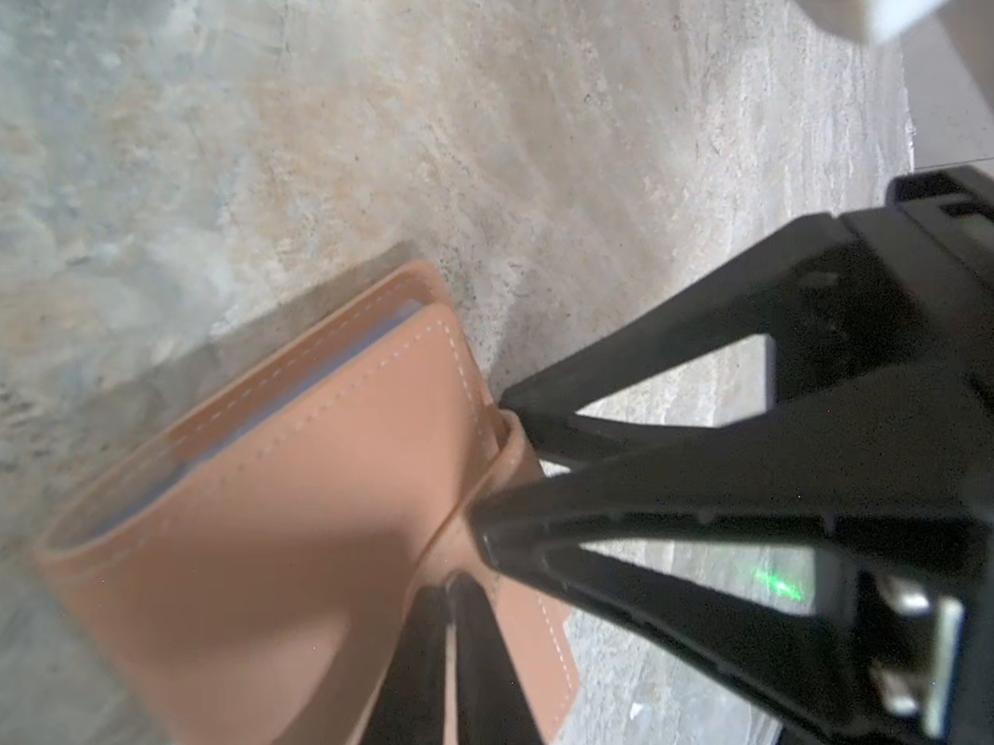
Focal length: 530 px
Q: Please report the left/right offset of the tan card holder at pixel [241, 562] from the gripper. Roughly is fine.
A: left by 33 millimetres
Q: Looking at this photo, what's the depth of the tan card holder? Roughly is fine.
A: 86 millimetres
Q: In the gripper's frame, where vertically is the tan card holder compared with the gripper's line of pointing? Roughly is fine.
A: up by 14 millimetres
